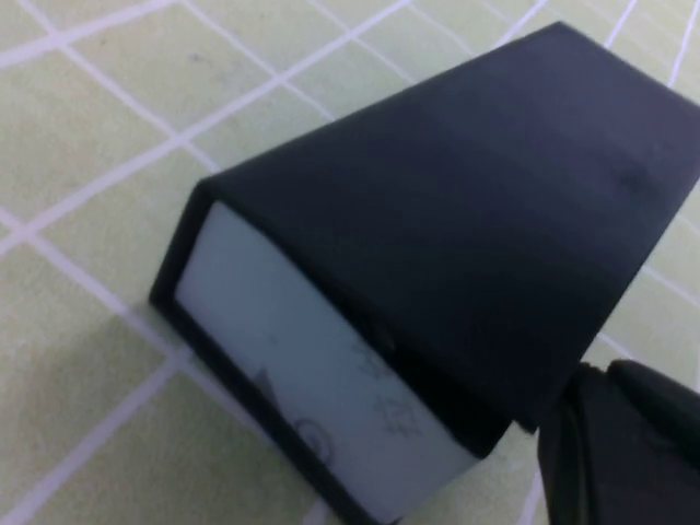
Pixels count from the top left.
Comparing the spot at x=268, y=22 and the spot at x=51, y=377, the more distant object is the spot at x=268, y=22.
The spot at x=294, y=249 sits 4.1 inches from the camera.
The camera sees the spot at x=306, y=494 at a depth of 4.9 inches.
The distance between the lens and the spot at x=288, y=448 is 5.0 inches.
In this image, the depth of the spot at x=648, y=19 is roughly 15.1 inches.
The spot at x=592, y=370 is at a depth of 4.2 inches.
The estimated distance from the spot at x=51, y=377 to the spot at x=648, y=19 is 15.2 inches.
